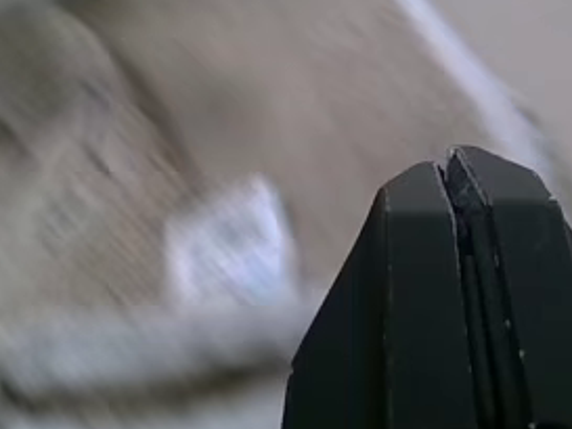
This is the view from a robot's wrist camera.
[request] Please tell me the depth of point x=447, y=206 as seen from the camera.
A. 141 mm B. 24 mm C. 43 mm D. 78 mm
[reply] D
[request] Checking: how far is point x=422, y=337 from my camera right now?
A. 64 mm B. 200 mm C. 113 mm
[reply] A
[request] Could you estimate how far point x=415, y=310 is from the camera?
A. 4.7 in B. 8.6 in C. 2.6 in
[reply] C
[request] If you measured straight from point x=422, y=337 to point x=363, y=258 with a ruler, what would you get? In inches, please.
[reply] 0.5 in
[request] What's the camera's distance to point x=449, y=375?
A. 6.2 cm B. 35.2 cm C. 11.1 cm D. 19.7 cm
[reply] A
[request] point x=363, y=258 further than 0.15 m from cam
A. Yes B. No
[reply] B
